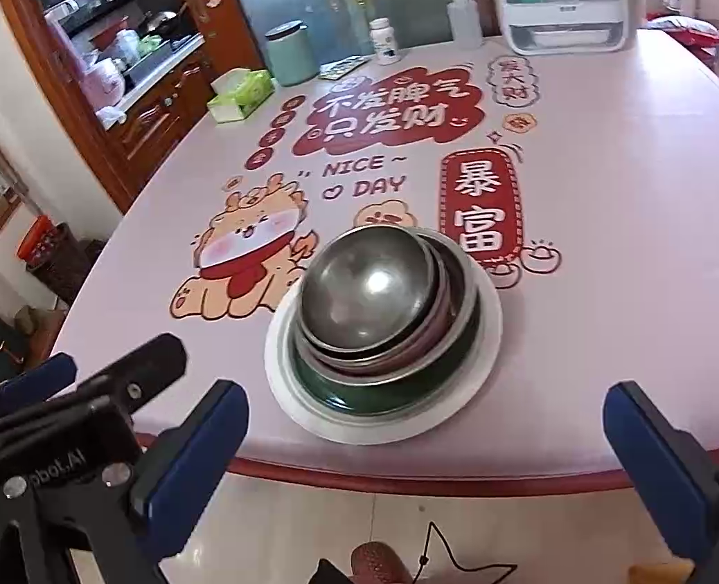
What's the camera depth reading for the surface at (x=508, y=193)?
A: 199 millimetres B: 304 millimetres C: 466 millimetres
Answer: C: 466 millimetres
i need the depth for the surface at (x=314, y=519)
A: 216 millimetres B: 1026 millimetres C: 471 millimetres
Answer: B: 1026 millimetres
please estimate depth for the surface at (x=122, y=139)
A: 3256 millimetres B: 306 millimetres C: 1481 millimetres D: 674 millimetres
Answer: C: 1481 millimetres
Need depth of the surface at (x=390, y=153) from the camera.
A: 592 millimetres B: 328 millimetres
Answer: A: 592 millimetres
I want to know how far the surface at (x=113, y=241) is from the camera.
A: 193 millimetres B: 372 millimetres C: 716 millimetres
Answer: C: 716 millimetres
